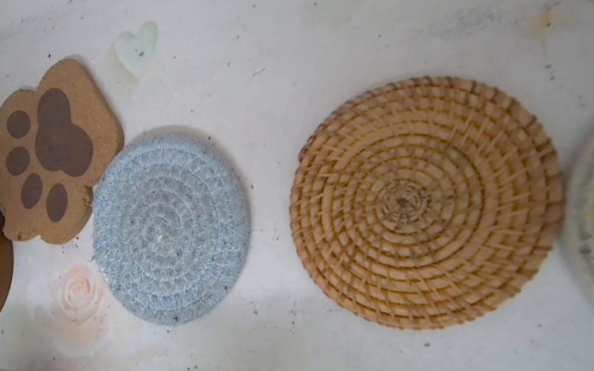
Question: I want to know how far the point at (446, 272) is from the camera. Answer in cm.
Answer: 18.3cm

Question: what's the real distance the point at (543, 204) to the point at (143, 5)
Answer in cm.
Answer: 23.7cm

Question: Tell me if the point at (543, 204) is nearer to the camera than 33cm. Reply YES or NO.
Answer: YES

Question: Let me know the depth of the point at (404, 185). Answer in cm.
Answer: 19.5cm

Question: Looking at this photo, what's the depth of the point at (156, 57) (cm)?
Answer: 23.9cm

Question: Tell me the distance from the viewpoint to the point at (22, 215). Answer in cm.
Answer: 23.1cm

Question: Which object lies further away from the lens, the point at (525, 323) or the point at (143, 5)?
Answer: the point at (143, 5)

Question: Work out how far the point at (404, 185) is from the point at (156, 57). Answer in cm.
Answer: 16.3cm

